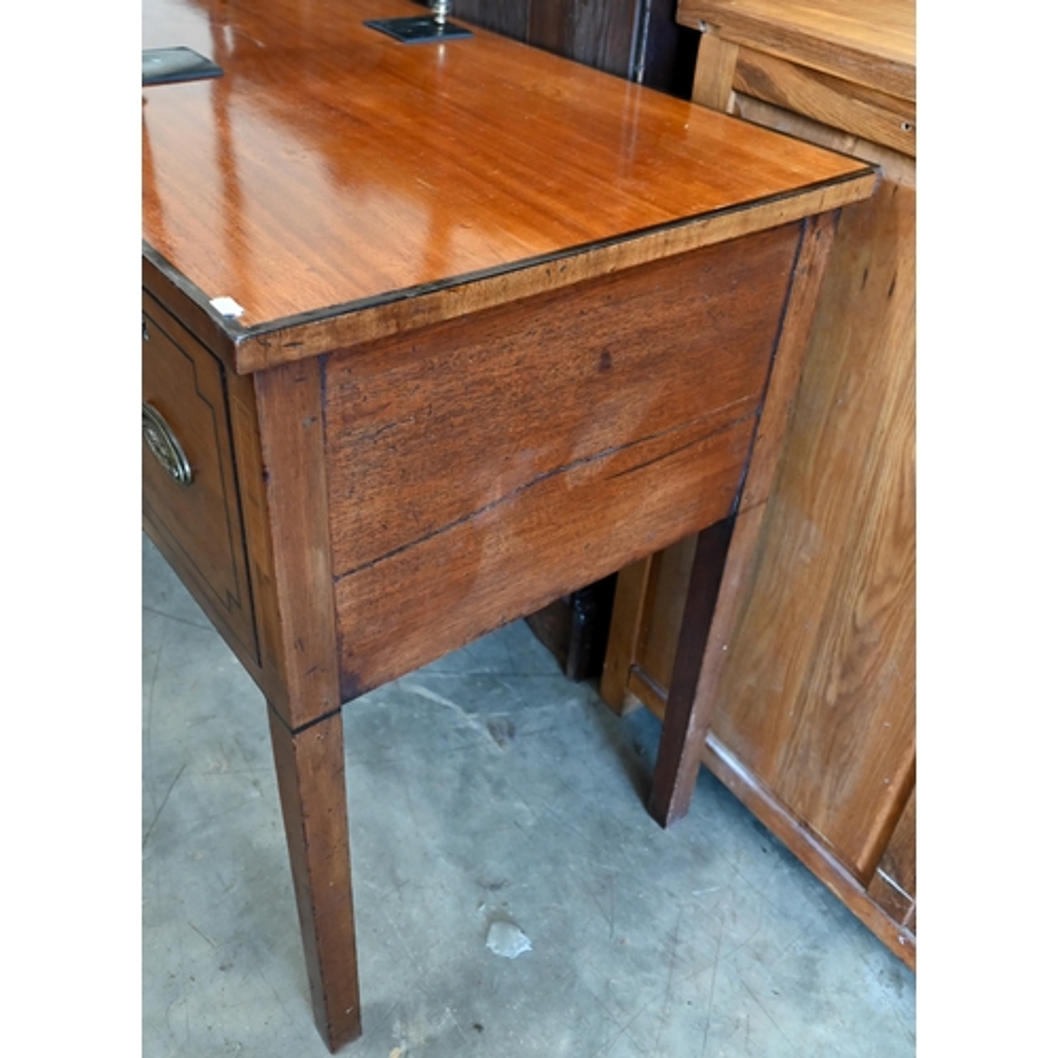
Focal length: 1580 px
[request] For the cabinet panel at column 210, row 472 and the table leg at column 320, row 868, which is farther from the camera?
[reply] The table leg
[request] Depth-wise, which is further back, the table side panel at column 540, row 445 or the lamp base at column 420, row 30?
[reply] The lamp base
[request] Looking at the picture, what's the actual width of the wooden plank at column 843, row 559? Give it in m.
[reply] 0.17 metres
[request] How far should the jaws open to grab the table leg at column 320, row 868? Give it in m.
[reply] 0.06 metres
